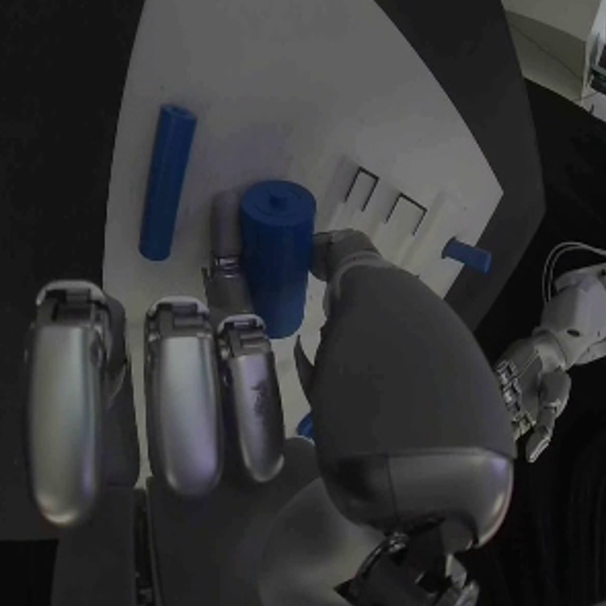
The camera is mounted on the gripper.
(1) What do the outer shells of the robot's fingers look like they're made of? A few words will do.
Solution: Silvery metal or metallic-looking plastic
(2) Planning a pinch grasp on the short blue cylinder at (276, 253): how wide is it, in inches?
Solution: About 1.2 inches
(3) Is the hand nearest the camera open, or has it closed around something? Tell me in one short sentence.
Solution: The hand is closed around a blue cylinder.
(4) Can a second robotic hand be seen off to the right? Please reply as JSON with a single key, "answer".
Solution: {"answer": "yes"}
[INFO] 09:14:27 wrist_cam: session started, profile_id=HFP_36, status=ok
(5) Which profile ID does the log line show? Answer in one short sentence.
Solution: The profile ID in the log line is HFP_36.
